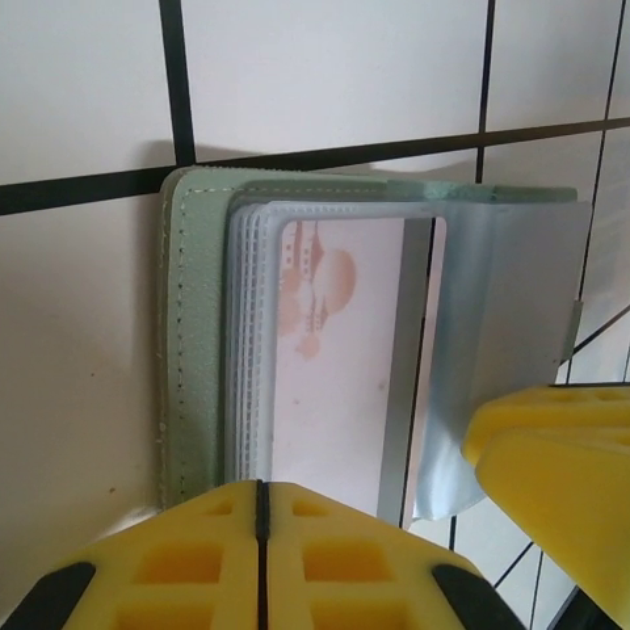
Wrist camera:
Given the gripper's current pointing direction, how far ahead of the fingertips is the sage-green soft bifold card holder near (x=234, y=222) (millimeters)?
approx. 16 mm
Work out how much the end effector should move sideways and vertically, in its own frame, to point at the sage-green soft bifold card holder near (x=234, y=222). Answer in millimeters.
left by 5 mm and up by 48 mm
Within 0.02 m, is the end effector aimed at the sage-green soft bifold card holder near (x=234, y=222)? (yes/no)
no
